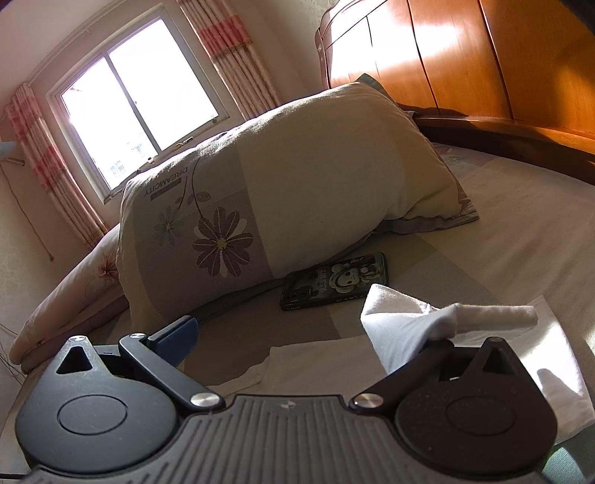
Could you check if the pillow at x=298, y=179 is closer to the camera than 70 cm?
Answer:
Yes
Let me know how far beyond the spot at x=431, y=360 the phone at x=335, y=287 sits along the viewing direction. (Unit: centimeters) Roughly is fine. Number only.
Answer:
31
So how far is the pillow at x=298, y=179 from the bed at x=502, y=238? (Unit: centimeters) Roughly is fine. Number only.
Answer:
30
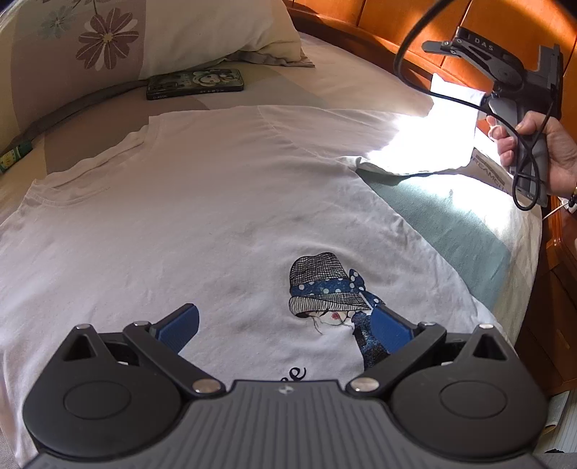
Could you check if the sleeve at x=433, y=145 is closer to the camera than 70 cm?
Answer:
Yes
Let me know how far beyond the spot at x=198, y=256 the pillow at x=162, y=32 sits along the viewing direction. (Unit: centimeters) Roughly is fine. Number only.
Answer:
8
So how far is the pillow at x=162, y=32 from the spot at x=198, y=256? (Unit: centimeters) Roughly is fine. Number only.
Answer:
38
